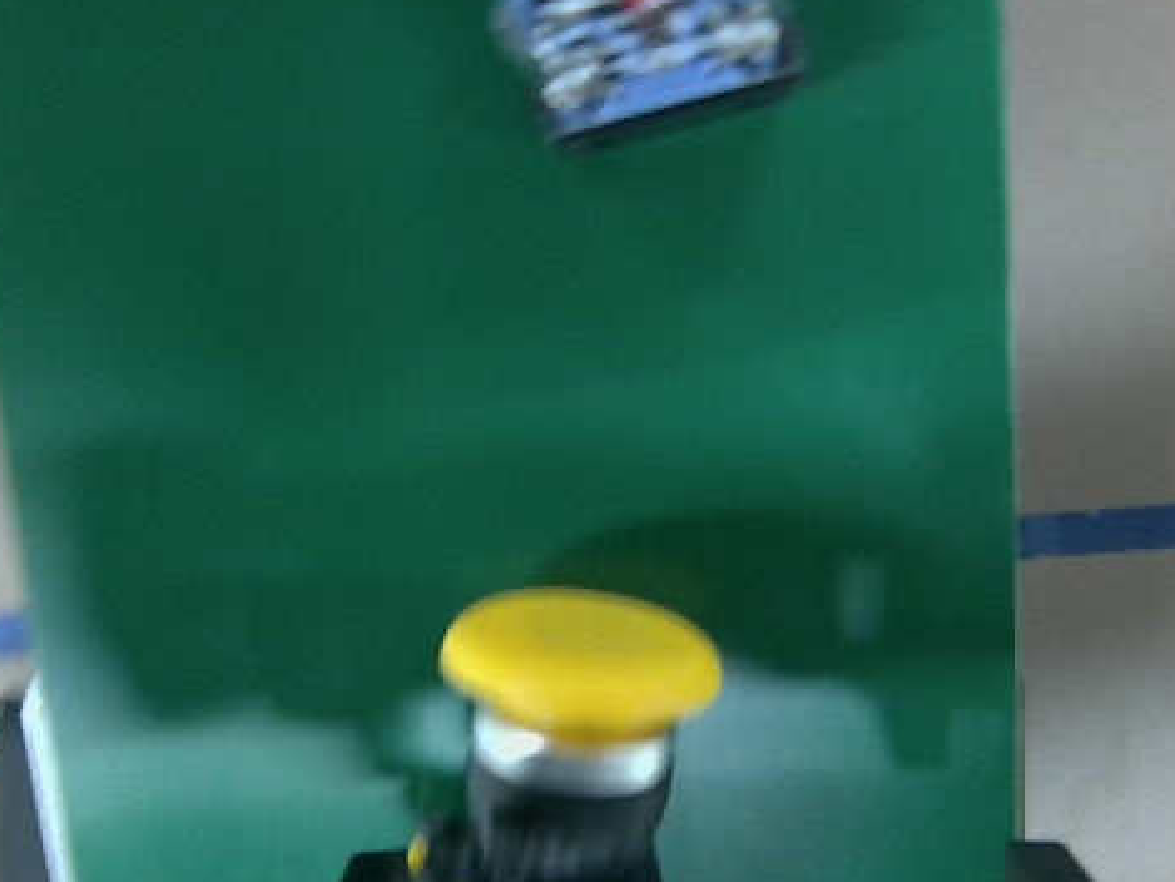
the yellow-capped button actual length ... 44 mm
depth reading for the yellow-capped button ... 177 mm
